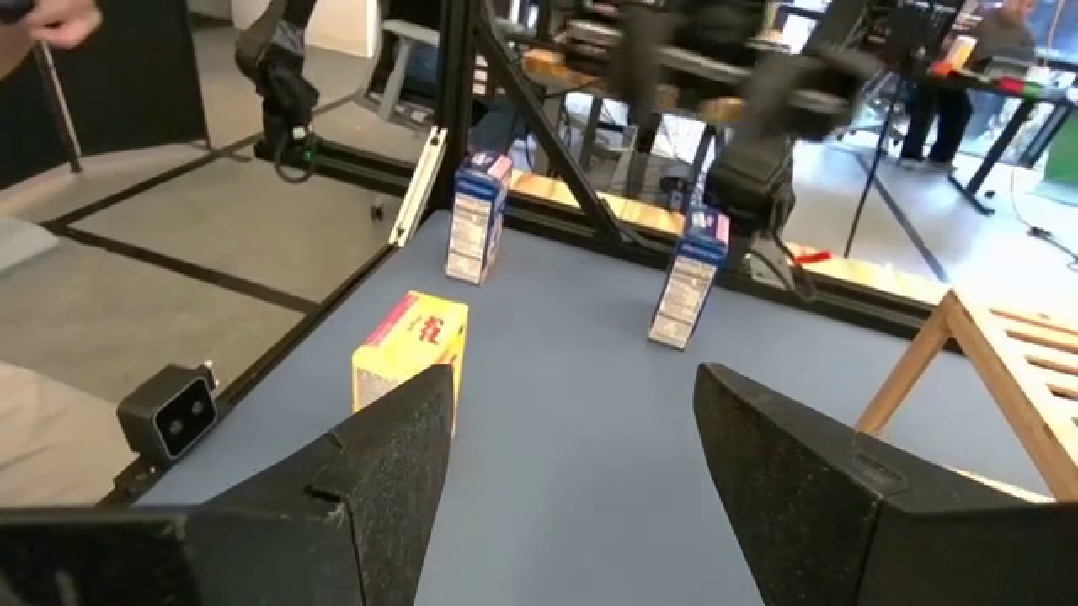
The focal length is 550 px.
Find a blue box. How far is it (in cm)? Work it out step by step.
Location: (698, 261)
Endpoints: (669, 346), (715, 210)
Apparent span = √((715 − 669)² + (346 − 210)²) = 144 px
Actual span ≈ 13.5 cm
Distance = focal length × actual span ÷ apparent span = 550 × 13.5 ÷ 144 = 51.6 cm
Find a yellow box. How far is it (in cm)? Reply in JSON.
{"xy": [416, 339], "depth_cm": 30.6}
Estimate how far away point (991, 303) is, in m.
0.363
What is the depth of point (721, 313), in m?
0.602
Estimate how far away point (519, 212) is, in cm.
68.3
